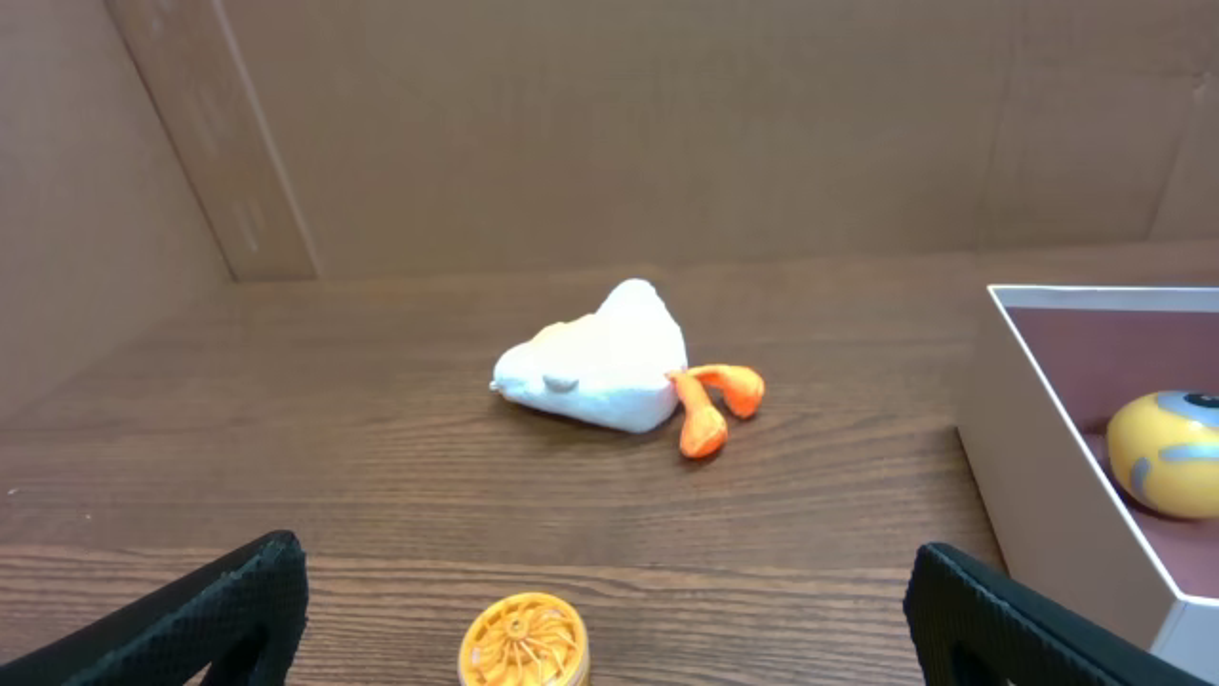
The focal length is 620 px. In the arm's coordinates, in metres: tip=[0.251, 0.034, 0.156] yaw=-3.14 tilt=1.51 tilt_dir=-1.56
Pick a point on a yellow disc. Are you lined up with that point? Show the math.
Yellow disc: at (526, 637)
Going straight down, the gripper lands: below the picture
Gap right in the picture ≈ -0.047 m
Gap up in the picture ≈ 0.089 m
Picture right, in the arm's axes = (cos(yaw), sin(yaw)) = (cos(-3.14), sin(-3.14)) = (-1.000, -0.002)
Picture up, in the arm's axes = (-sin(yaw), cos(yaw)) = (0.002, -1.000)
Move = gap right · picture right + gap up · picture up = -0.047 · (-1.000, -0.002) + 0.089 · (0.002, -1.000) = (0.047, -0.089) m
Goal = tip + move = (0.251, 0.034) + (0.047, -0.089) = (0.298, -0.055) m
Length of the move = √(0.047² + (-0.089)²) = 0.101 m
Lined up (within 0.02 m)? 0.101 ≥ 0.02, so no
